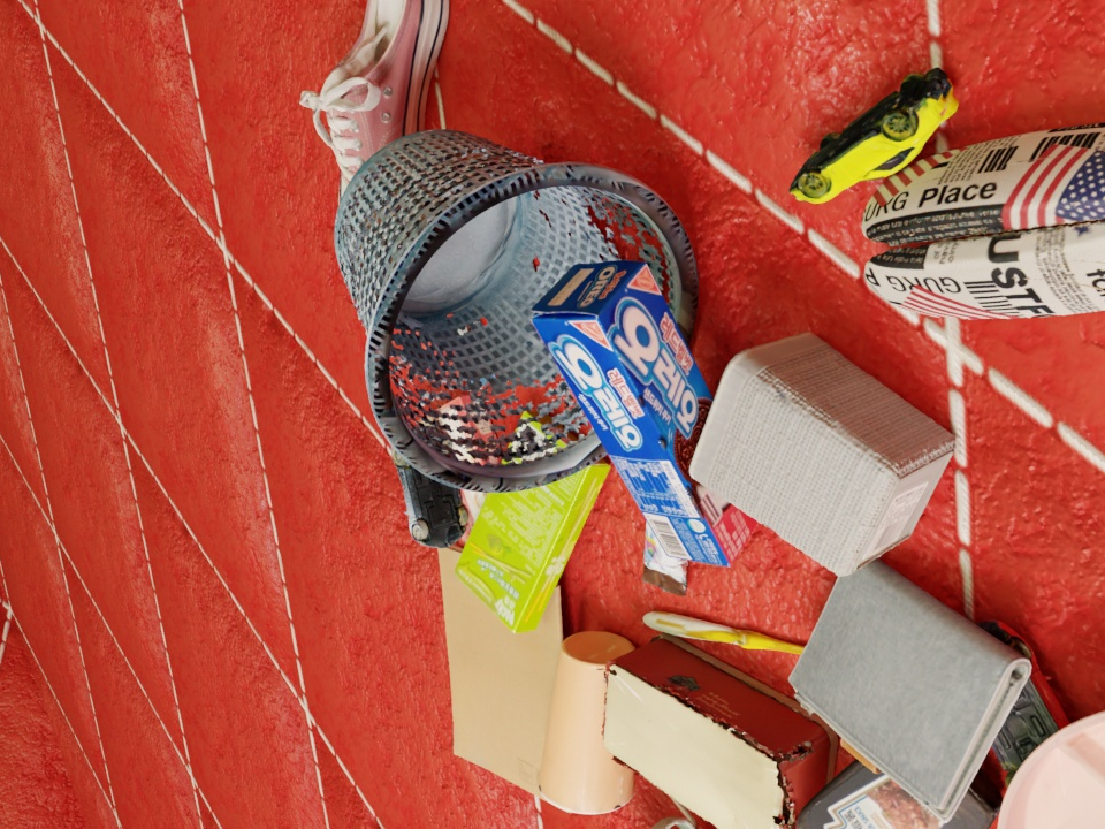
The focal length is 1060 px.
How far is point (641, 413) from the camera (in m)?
0.62
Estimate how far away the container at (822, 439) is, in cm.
60.8
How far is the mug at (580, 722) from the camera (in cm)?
82.9
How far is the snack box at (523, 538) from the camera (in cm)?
83.6
